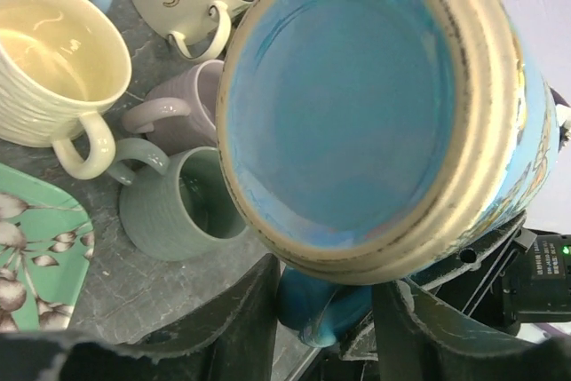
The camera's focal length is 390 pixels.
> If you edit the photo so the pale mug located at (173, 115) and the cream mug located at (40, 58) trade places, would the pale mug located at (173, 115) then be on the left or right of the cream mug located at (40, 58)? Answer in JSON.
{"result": "left"}
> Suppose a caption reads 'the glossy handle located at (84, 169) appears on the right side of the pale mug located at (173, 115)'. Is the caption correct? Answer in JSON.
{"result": "no"}
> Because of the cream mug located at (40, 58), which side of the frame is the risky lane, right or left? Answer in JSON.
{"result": "left"}
